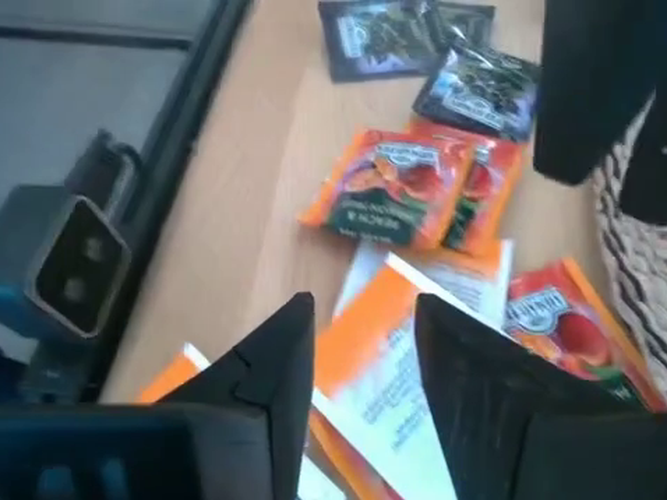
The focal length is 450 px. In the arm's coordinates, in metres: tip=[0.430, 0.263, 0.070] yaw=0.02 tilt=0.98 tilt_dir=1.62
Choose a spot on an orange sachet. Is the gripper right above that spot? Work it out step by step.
Orange sachet: pixel (387, 196)
Going straight down, the gripper lands at: (354, 409)
Gap right in the image ≈ 0.018 m
Gap up in the image ≈ 0.095 m
Image right, in the arm's axes = (cos(yaw), sin(yaw)) = (cos(0.02), sin(0.02)) = (1.000, 0.020)
Image up, in the arm's axes = (-sin(yaw), cos(yaw)) = (-0.020, 1.000)
Move = gap right × image right + gap up × image up = 0.018 × (1.000, 0.020) + 0.095 × (-0.020, 1.000) = (0.016, 0.095) m
New position = tip + move = (0.430, 0.263) + (0.016, 0.095) = (0.446, 0.358) m
Distance to move = √(0.016² + 0.095²) = 0.096 m
Lined up (within 0.02 m)? 0.096 ≥ 0.02, so no
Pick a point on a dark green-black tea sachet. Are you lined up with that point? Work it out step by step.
Dark green-black tea sachet: pixel (381, 46)
Going straight down, the gripper lands at: (354, 409)
Gap right in the image ≈ 0.024 m
Gap up in the image ≈ 0.214 m
Image right, in the arm's axes = (cos(yaw), sin(yaw)) = (cos(0.02), sin(0.02)) = (1.000, 0.020)
Image up, in the arm's axes = (-sin(yaw), cos(yaw)) = (-0.020, 1.000)
Move = gap right × image right + gap up × image up = 0.024 × (1.000, 0.020) + 0.214 × (-0.020, 1.000) = (0.020, 0.214) m
New position = tip + move = (0.430, 0.263) + (0.020, 0.214) = (0.450, 0.477) m
Distance to move = √(0.020² + 0.214²) = 0.215 m
Lined up (within 0.02 m)? 0.215 ≥ 0.02, so no
